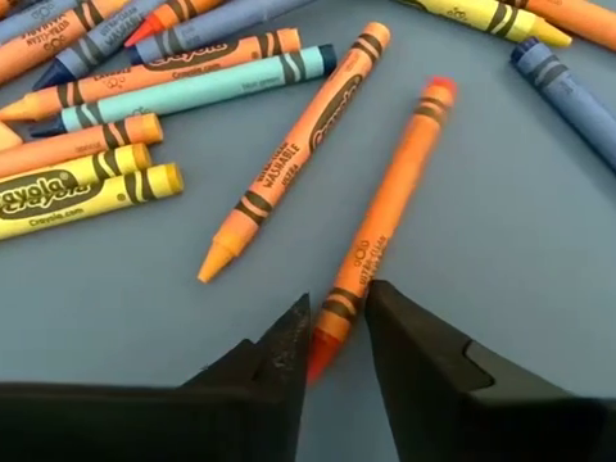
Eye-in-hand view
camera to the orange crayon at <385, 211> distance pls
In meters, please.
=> The z-distance from the camera to the orange crayon at <385, 211> is 0.111m.
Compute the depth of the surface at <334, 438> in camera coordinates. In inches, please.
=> Seen from the camera, the surface at <334, 438> lies at a depth of 4.0in.
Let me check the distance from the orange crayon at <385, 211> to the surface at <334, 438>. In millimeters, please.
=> From the orange crayon at <385, 211> to the surface at <334, 438> it is 58mm.
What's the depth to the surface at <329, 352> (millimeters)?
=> From the lens, the surface at <329, 352> is about 102mm away.
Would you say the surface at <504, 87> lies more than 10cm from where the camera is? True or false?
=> True.
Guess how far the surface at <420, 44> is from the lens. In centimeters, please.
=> The surface at <420, 44> lies at roughly 13.3cm from the camera.
